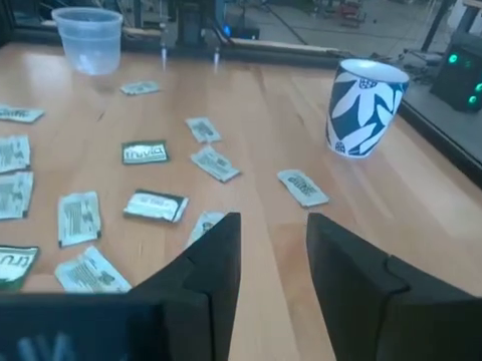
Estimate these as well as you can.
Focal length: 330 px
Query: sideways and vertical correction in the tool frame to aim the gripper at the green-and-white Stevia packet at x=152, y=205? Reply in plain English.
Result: It's 93 mm to the left and 76 mm down.
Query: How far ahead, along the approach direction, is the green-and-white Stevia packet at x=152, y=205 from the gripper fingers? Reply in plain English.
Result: The green-and-white Stevia packet at x=152, y=205 is 184 mm ahead.
